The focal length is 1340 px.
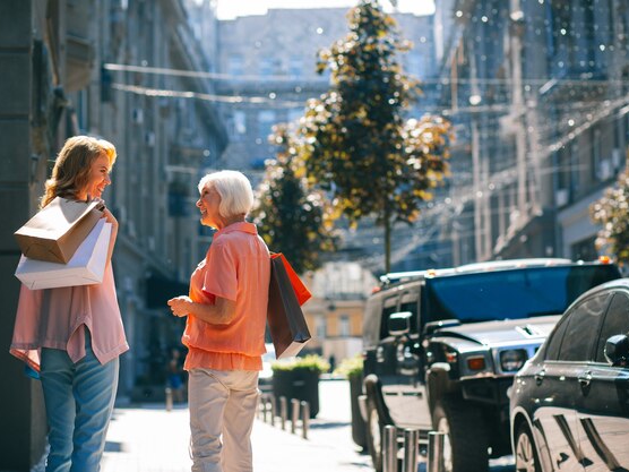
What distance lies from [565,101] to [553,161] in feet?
22.5

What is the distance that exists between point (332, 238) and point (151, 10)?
16.2 metres

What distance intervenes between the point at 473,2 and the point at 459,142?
1256 centimetres

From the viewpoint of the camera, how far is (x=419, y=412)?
484 inches

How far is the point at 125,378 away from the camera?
38294 millimetres

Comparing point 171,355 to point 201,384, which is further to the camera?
point 171,355

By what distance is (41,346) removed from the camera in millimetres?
6191

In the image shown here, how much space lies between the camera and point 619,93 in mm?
33933

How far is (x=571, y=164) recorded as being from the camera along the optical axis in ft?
147

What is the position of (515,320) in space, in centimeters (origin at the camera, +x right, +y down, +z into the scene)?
(176, 74, 1175)

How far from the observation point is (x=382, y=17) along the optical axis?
73.1 ft

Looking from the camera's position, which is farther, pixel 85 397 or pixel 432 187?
pixel 432 187

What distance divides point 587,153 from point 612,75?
33.4ft

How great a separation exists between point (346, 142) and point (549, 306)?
32.8 feet

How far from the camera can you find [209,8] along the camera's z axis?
249 ft

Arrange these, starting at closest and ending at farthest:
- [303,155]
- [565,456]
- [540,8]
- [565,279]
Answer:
[565,456] < [565,279] < [303,155] < [540,8]

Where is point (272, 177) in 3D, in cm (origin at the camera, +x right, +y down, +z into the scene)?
(-107, -149, 3381)

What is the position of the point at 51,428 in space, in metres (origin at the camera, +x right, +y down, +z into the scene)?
(-1.22, 0.90, 6.22)

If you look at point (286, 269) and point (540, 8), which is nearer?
point (286, 269)

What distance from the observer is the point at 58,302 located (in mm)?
6195

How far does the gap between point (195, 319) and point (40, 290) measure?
0.91 meters

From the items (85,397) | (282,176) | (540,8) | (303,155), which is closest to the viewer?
(85,397)

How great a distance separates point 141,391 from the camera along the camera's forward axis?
124 ft
